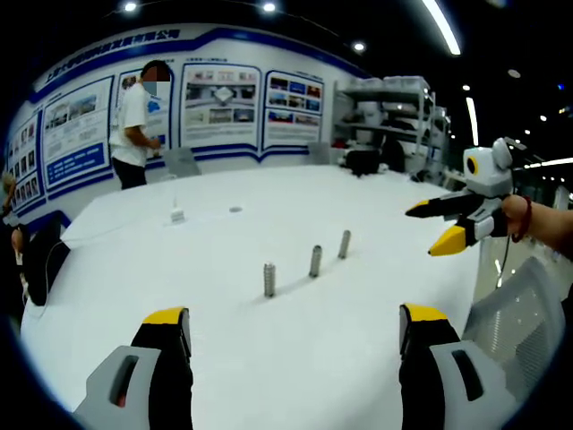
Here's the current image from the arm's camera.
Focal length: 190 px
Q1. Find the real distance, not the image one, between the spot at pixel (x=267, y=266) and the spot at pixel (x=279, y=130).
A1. 2.41 metres

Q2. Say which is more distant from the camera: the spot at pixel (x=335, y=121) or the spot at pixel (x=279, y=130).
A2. the spot at pixel (x=335, y=121)

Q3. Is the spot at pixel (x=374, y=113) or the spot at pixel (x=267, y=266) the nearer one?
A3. the spot at pixel (x=267, y=266)

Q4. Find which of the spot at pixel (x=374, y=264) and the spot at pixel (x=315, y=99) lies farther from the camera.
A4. the spot at pixel (x=315, y=99)

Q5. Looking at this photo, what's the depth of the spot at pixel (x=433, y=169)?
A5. 2.51 metres

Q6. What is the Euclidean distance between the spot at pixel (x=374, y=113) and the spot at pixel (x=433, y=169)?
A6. 1.45 metres

